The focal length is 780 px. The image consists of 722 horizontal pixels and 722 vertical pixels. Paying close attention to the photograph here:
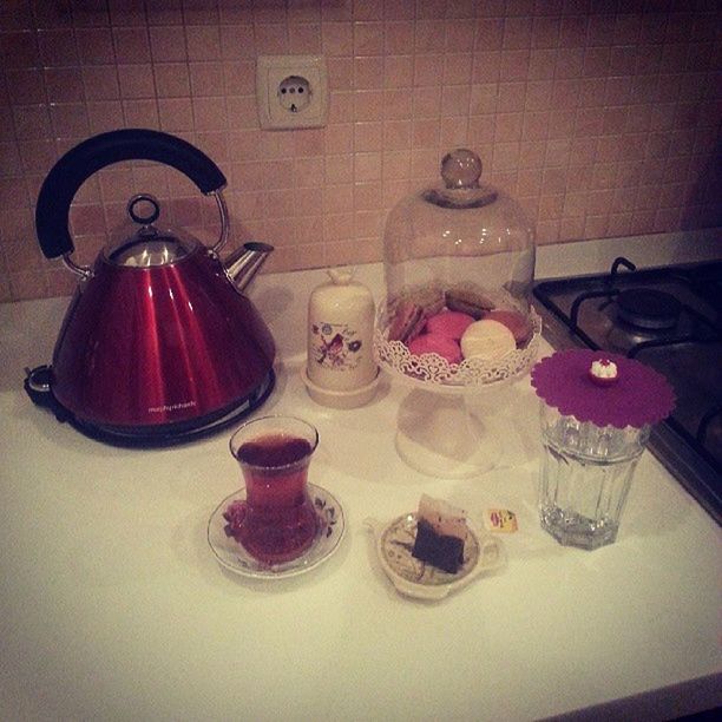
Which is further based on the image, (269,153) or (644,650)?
(269,153)

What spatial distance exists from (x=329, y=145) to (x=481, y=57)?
226 mm

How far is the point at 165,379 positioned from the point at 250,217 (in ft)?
1.08

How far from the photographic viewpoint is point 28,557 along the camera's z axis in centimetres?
71

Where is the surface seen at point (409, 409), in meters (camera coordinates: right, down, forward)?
(0.06, 0.06, 0.90)

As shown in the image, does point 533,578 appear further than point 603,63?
No

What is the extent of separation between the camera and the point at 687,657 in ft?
2.00

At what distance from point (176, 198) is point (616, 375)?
61 cm

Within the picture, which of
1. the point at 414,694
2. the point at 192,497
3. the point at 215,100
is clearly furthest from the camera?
the point at 215,100

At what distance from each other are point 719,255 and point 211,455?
882 mm

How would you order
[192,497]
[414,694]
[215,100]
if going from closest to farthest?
1. [414,694]
2. [192,497]
3. [215,100]

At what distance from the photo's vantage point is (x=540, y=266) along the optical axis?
3.83 ft

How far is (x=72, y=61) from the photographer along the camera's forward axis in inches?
35.1

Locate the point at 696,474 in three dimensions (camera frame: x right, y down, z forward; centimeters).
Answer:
(33, 11, 77)

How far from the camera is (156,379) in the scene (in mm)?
789

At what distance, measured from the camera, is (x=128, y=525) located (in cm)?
74

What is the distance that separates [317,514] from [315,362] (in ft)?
0.73

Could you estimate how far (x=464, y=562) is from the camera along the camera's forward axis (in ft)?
2.23

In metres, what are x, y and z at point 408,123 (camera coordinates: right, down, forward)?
(0.06, -0.31, 1.03)

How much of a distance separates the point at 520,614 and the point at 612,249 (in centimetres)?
72

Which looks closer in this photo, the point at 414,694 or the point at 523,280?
the point at 414,694

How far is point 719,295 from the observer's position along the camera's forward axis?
1.12m

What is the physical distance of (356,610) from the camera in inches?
25.7
